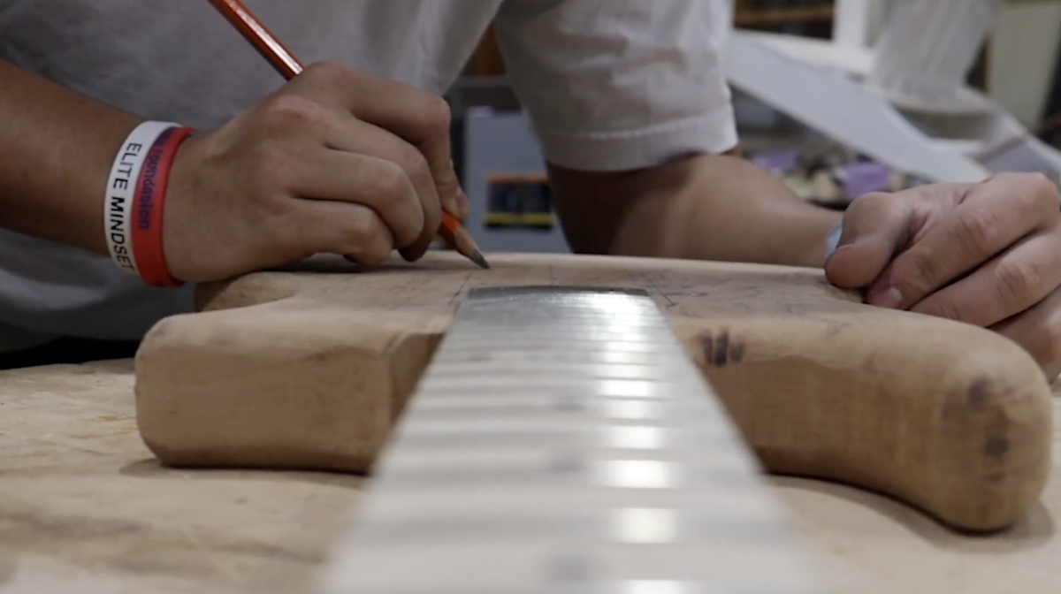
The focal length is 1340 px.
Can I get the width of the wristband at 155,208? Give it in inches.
0.5 inches, roughly.

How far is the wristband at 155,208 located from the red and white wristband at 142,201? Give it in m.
About 0.006 metres apart.

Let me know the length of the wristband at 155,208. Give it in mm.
My estimate is 64 millimetres.

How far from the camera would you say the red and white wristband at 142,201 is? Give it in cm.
Around 55.2 centimetres.

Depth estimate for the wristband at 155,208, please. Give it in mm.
Roughly 551 millimetres from the viewpoint.

